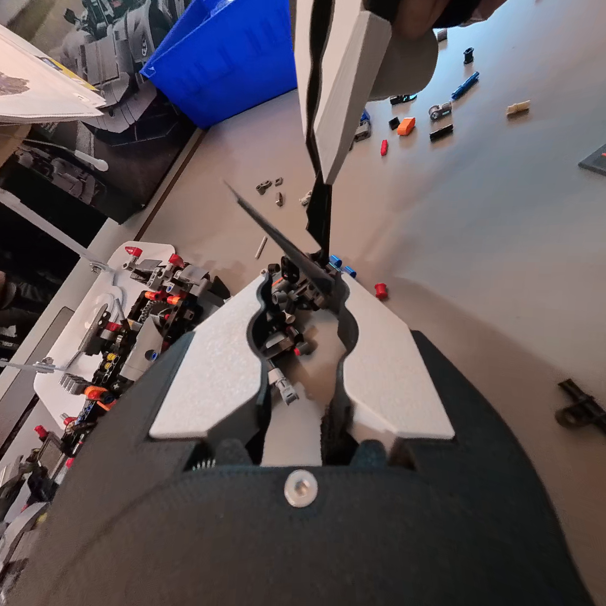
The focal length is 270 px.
From this vantage point, how far off is the spot at pixel (410, 318)?
A: 1.2 inches
B: 2.1 inches
C: 3.6 inches
D: 6.3 inches
D

From this vantage point, how far off is the sub-assembly at (295, 295)?
A: 3.6 inches
B: 1.9 inches
C: 6.8 inches
D: 1.0 inches
C

From this vantage point, how far off is the blue bin at (226, 60)?
A: 36.6 inches
B: 13.5 inches
C: 60.2 inches
D: 22.2 inches
B

From this vantage point, how far off is the spot at pixel (376, 90)?
A: 4.9 inches
B: 7.1 inches
A

From this vantage point, how far off is the spot at pixel (469, 481)?
A: 2.1 inches
B: 3.3 inches
A

From this vantage point, how far off is the spot at pixel (201, 378)?
A: 3.0 inches
B: 6.4 inches
C: 0.6 inches
D: 1.4 inches
A

